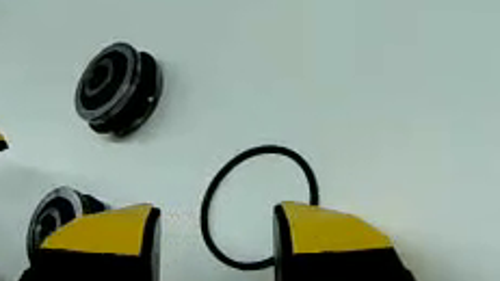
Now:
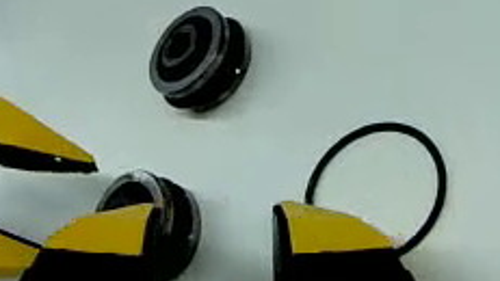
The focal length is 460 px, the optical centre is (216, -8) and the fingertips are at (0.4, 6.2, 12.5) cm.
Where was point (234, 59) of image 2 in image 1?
[146, 89]
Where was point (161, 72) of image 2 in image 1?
[83, 101]
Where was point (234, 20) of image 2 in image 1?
[148, 54]
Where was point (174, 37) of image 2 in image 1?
[95, 70]
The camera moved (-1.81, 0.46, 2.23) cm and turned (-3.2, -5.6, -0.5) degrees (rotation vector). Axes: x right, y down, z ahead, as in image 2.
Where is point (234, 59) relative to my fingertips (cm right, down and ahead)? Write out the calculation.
Same point in image 1: (146, 89)
Lens distortion: small
Without the rotation = (146, 89) rotated by (3.2, 5.6, 0.5) degrees = (191, 61)
Parallax in x = 191 - 234 = -43 px
Pixels from centre = 191 - 216 = -25 px
Depth = (focal length × move right - pixels from centre × move ahead) / parallax = (460 × (-1.81) - (-25) × 2.23) / (-43) = (-832.6 - (-55.75)) / (-43) = -776.85 / (-43) = 18.1 cm
Right of the camera = (x - centre x) × depth / focal length = (234 - 216) × 18.1 / 460 = 0.7 cm
Down from the camera = (y - centre y) × depth / focal length = (59 - (-8)) × 18.1 / 460 = 2.6 cm
From the fingertips = (right, down, depth) - fingertips = (0.7, 2.6, 18.1) - (0.4, 6.2, 12.5) = (0.3, -3.6, 5.6) cm
Would closing now pinch that exact spot? no
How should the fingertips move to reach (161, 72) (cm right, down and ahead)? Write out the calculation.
Same point in image 1: (83, 101)
Lens distortion: too large to triangulate
Estimated depth ≈ 18.7 cm
Right of the camera = (x - centre x) × depth / focal length = (161 - 216) × 18.7 / 460 = -2.2 cm
Down from the camera = (y - centre y) × depth / focal length = (72 - (-8)) × 18.7 / 460 = 3.3 cm
From the fingertips = (right, down, depth) - fingertips = (-2.2, 3.3, 18.7) - (0.4, 6.2, 12.5) = (-2.6, -2.9, 6.2) cm
Would closing now pinch that exact spot? no
